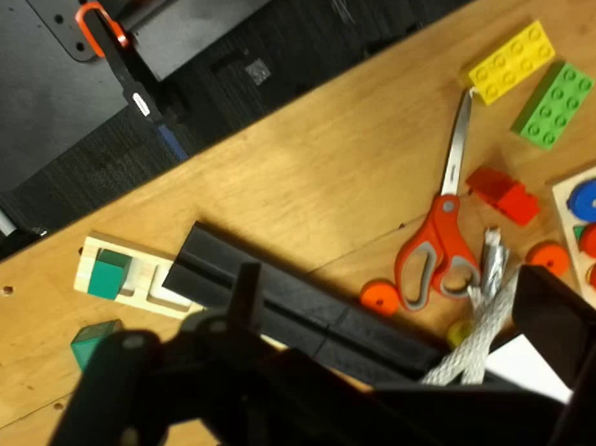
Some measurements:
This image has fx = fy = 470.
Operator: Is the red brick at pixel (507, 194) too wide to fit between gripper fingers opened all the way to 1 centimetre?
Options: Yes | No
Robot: Yes
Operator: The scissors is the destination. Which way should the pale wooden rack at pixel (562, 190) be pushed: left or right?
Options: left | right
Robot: left
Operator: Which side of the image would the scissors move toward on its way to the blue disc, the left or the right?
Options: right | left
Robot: right
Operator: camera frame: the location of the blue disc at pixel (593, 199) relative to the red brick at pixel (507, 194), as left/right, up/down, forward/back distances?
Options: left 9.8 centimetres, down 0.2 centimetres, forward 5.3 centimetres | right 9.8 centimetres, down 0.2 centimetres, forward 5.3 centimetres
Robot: right 9.8 centimetres, down 0.2 centimetres, forward 5.3 centimetres
